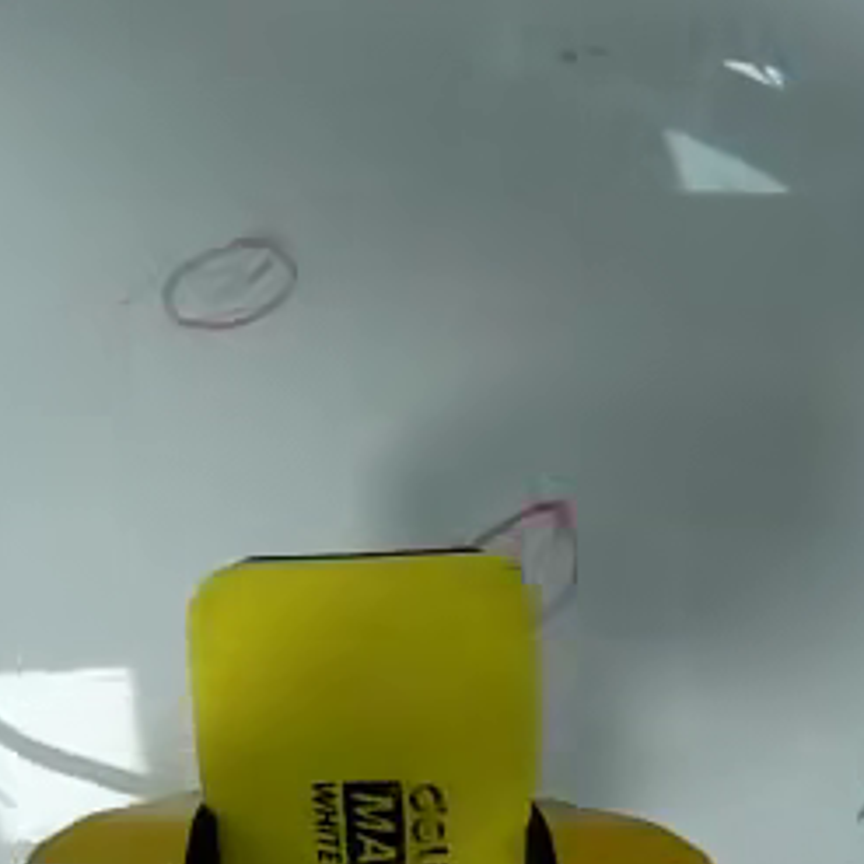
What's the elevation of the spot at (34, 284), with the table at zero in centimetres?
It's 0.0 cm up.

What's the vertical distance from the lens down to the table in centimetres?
It's 18.2 cm up.

